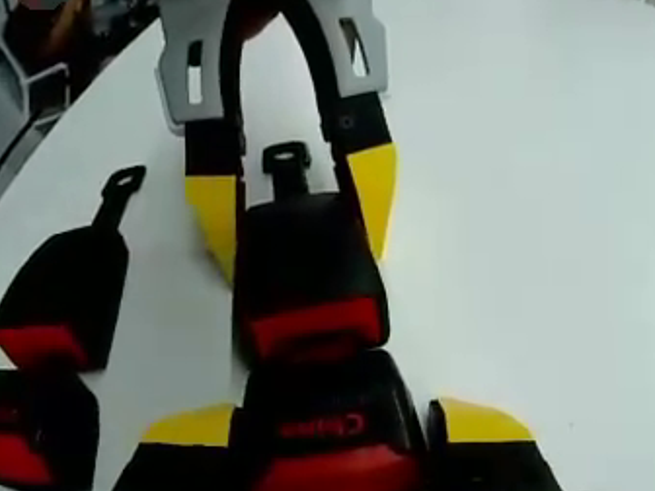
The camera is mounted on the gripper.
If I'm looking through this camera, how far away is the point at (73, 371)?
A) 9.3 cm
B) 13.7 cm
B
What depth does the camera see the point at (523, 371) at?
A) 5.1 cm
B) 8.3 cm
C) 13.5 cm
C
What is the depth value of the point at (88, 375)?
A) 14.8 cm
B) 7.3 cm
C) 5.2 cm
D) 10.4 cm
A
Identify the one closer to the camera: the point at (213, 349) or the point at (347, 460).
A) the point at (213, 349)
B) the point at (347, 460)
B
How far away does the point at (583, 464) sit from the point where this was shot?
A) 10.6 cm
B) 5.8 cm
A
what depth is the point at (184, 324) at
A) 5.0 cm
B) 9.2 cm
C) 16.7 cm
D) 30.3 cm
C
